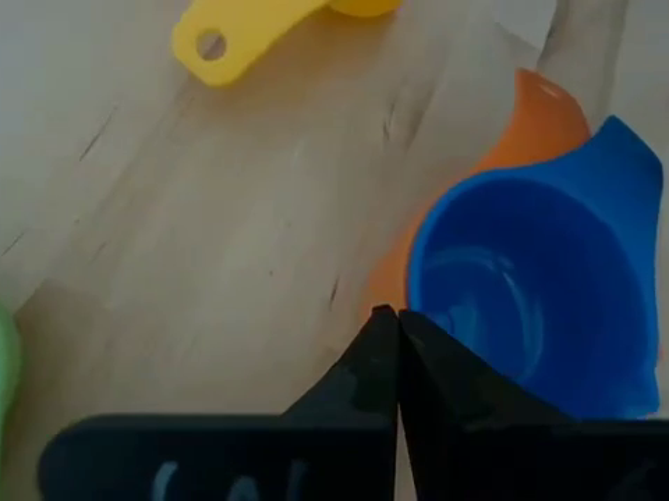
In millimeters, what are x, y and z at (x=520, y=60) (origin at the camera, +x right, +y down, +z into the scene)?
(98, -100, 231)

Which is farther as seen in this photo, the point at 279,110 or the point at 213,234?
the point at 279,110

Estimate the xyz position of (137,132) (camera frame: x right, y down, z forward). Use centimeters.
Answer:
(-7.2, -4.3, 16.9)

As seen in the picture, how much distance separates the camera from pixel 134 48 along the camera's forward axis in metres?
0.179

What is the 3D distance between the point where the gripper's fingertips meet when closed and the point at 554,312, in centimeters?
7.8

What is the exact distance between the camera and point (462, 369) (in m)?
0.072

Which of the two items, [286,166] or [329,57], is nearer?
[286,166]

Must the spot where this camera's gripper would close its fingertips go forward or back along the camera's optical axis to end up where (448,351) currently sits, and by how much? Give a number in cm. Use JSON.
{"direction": "back", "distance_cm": 2.9}

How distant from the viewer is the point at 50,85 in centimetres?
16.6

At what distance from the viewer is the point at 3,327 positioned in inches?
4.68

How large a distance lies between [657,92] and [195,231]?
26.8 centimetres

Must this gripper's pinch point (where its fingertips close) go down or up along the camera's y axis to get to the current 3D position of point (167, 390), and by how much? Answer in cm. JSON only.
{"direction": "down", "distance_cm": 2.4}

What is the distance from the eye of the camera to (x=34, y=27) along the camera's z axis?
0.171 meters

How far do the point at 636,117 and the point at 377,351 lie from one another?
24.5 cm

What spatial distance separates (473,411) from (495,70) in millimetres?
209

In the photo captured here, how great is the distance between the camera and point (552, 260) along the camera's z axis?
0.508 ft

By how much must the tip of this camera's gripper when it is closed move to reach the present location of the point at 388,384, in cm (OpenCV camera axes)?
(-0.8, 0.0, -4.1)

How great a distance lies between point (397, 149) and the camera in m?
0.195

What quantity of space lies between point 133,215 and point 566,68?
0.228 meters

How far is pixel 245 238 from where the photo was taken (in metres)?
0.167

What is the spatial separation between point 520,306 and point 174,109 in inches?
5.92

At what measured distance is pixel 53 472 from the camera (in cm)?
3.6

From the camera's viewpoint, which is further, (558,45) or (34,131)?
(558,45)

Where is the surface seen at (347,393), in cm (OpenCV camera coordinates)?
(0.2, 2.1, 6.5)

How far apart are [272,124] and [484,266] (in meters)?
0.100

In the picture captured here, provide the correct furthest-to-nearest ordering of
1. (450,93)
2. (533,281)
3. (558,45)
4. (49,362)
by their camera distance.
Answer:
(558,45) → (450,93) → (533,281) → (49,362)

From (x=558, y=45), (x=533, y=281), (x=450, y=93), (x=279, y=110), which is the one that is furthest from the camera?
(x=558, y=45)
